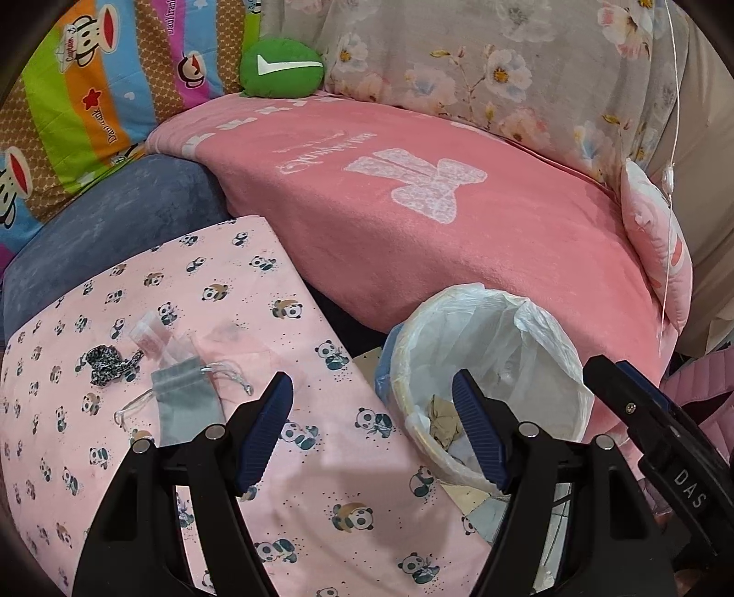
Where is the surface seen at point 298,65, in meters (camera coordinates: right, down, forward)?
(-0.292, -0.912, 0.785)

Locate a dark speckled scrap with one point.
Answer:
[106, 363]

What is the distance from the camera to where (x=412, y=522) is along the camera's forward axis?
0.183m

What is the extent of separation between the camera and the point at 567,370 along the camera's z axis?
28.6cm

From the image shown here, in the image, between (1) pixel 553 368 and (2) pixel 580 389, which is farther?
(1) pixel 553 368

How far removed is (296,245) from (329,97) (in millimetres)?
816

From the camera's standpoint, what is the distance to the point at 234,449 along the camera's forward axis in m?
0.070

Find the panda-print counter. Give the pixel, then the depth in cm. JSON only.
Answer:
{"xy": [257, 294], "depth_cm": 31.6}

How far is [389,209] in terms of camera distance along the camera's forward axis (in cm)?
38.8

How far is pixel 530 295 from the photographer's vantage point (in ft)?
1.092

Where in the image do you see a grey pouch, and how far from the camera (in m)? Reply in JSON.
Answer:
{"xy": [186, 397], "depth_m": 0.213}

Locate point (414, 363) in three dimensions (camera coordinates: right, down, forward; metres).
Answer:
(0.062, 0.093, 0.415)

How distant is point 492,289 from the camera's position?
347 mm

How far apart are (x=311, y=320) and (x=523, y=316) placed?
0.262 m

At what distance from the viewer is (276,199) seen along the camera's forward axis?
0.468m

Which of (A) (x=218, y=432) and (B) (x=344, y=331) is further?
(B) (x=344, y=331)

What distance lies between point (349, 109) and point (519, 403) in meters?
0.901

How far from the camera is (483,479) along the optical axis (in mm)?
195

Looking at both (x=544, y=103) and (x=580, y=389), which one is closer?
(x=580, y=389)

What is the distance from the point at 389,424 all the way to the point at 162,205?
2.147ft
